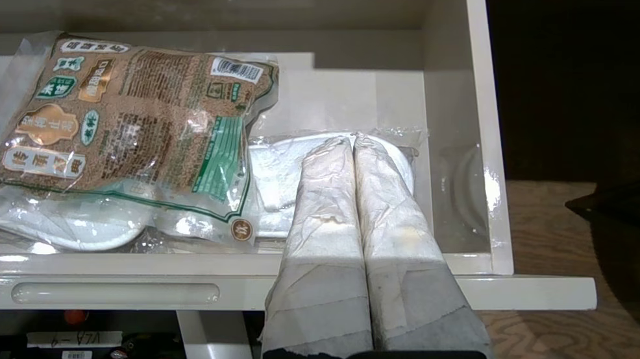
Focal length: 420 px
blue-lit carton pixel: can't see any blue-lit carton
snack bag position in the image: (124, 123)
